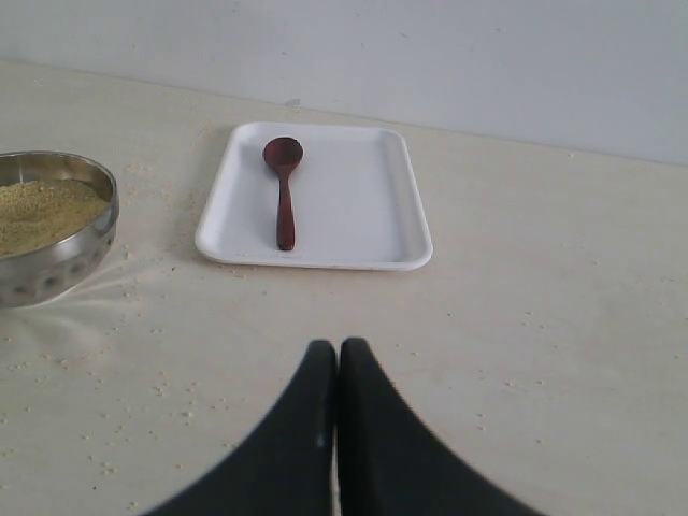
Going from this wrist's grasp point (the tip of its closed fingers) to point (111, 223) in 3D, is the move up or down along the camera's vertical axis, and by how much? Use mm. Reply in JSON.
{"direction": "up", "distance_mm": 40}

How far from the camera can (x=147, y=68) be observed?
705 millimetres

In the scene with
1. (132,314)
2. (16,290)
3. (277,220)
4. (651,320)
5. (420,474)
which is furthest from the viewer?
(277,220)

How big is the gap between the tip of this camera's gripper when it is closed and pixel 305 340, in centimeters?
24.6

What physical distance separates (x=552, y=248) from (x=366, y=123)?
293 mm

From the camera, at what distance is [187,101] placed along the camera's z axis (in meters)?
0.676

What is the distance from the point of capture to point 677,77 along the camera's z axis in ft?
1.821

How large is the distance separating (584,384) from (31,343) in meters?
0.358

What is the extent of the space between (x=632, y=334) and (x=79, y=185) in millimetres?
424

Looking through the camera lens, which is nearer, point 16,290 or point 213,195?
point 16,290

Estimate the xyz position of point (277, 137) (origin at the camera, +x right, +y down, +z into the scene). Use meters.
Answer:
(-0.073, -0.113, 0.605)

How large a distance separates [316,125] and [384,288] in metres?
0.280

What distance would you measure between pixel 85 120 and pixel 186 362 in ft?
1.291

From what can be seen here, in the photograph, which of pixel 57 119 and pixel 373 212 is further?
pixel 57 119

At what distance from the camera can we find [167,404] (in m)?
0.314

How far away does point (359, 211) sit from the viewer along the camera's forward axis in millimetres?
495

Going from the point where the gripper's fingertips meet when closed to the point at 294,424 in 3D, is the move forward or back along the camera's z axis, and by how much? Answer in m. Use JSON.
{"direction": "back", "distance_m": 0.039}

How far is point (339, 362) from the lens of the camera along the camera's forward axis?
104mm

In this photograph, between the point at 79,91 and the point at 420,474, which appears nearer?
the point at 420,474

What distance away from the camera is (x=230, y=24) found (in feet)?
2.101

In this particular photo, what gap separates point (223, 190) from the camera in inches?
19.53

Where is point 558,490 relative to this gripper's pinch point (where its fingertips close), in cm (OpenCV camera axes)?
(11.7, 10.5, 16.7)

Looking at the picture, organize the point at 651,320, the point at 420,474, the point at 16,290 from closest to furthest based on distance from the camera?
the point at 420,474
the point at 16,290
the point at 651,320

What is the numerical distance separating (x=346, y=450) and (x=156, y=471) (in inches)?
9.11

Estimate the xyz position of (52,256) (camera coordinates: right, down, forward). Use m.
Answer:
(-0.175, 0.013, 0.323)

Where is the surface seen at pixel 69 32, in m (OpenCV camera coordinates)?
(-0.356, -0.266, 0.701)

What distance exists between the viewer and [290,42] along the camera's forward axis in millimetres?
637
